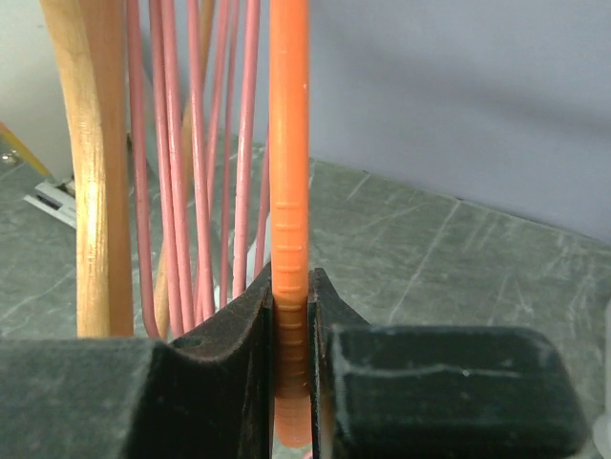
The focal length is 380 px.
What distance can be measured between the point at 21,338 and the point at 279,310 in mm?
544

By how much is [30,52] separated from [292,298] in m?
0.490

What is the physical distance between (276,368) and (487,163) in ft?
1.671

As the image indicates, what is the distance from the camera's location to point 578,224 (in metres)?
0.565

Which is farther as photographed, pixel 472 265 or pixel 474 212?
pixel 474 212

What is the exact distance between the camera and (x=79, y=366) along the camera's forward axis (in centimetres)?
3.2

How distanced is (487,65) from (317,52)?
0.199 m

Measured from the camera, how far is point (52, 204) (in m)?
0.556

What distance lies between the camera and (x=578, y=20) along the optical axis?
1.118 feet

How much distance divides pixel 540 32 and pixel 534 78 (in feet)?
0.178

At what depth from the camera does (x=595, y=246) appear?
0.567 meters

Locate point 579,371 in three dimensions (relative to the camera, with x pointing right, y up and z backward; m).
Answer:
(0.346, -0.188, -0.482)

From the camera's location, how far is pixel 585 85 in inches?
15.29

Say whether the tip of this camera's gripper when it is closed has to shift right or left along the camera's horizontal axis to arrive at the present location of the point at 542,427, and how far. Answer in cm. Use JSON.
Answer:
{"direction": "right", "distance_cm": 2.0}

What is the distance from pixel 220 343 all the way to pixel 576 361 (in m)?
0.574

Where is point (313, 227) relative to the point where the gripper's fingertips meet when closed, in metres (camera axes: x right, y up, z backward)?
(0.004, 0.016, -0.424)

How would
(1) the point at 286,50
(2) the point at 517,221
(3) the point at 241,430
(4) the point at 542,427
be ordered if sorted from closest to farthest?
(4) the point at 542,427 → (3) the point at 241,430 → (1) the point at 286,50 → (2) the point at 517,221

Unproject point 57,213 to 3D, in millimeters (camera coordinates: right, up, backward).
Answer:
(-372, 19, -543)

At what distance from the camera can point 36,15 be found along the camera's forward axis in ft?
1.393

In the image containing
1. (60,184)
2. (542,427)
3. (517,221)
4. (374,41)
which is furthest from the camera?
(517,221)

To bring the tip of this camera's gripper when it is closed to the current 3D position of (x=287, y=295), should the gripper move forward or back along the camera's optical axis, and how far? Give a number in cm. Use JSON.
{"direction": "back", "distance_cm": 4.1}

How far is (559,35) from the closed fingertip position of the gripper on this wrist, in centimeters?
37.6

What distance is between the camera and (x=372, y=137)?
1.849ft

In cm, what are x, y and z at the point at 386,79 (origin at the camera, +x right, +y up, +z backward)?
(9.3, 18.5, -47.2)

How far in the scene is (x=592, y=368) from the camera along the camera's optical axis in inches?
19.07

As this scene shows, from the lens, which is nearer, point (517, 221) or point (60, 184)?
point (60, 184)

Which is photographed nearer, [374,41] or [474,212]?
[374,41]
